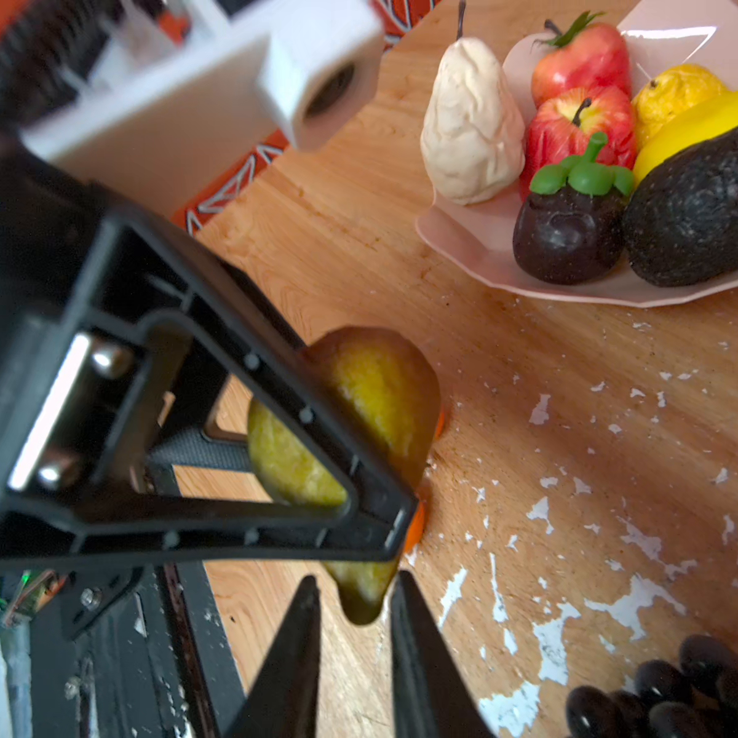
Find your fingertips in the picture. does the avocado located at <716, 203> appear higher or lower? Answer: higher
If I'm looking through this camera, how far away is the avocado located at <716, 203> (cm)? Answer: roughly 16.7 centimetres
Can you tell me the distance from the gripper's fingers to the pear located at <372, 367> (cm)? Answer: roughly 5.0 centimetres
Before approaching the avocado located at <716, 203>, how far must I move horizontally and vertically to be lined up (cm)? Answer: right by 14.4 centimetres, up by 6.6 centimetres
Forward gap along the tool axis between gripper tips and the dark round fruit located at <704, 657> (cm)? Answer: roughly 2.7 centimetres
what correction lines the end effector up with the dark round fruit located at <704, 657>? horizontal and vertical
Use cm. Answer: right by 12.4 centimetres, down by 6.8 centimetres
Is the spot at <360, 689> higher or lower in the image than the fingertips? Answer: lower
